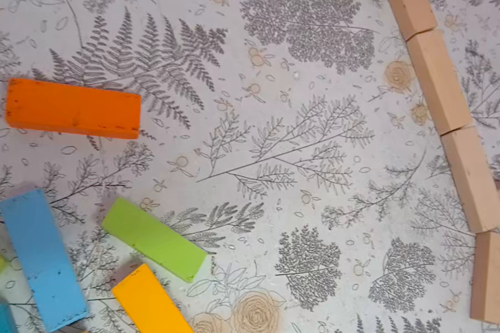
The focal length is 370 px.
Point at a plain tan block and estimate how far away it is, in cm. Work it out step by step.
Pixel: (427, 48)
Edge pixels: (421, 32), (456, 129)
Apparent span = sqrt((456 - 421)^2 + (129 - 32)^2) = 103 px
Actual span: about 9.0 cm
Depth = focal length * actual span / apparent span = 370 * 9.0 / 103 = 32.3 cm
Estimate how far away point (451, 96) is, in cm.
34.0
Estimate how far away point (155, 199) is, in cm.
27.6
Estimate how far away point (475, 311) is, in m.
0.325
